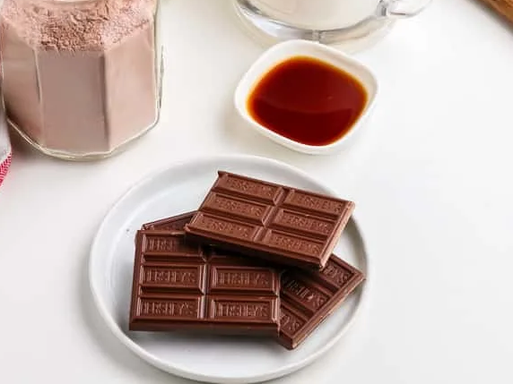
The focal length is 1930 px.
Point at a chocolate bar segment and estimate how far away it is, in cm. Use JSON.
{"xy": [271, 220], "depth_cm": 85.0}
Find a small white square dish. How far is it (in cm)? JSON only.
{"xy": [308, 96], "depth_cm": 93.6}
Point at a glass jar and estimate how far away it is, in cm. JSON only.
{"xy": [78, 29], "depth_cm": 87.1}
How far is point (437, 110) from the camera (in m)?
0.942
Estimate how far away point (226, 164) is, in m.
0.904
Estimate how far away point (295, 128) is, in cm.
92.1
